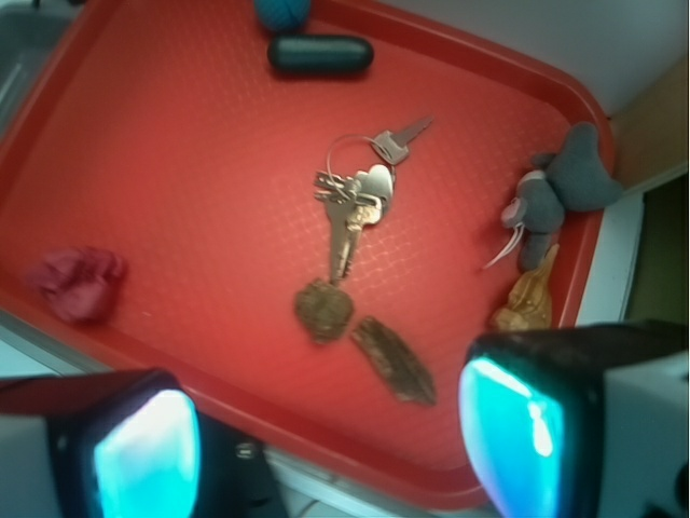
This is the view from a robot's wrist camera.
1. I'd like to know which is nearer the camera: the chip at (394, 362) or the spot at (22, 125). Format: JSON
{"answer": "chip at (394, 362)"}
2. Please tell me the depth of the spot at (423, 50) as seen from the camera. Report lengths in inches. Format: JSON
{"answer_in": 10.2}
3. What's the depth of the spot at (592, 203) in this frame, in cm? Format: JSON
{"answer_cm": 21.3}
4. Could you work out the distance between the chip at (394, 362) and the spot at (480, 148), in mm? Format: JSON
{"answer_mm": 162}
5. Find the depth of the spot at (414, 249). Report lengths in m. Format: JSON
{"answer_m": 0.236}
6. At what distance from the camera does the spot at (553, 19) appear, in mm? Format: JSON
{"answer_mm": 216}
